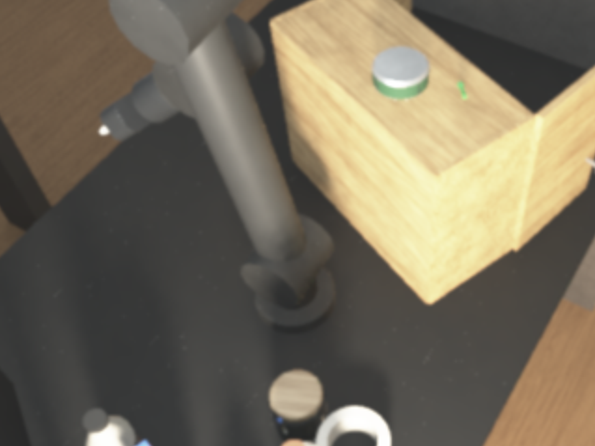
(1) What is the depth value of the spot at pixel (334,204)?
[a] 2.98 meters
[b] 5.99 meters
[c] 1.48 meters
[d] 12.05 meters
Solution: [c]
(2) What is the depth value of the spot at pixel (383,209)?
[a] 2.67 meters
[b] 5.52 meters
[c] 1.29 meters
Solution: [c]
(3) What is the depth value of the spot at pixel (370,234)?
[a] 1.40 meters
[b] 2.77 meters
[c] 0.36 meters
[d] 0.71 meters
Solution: [a]
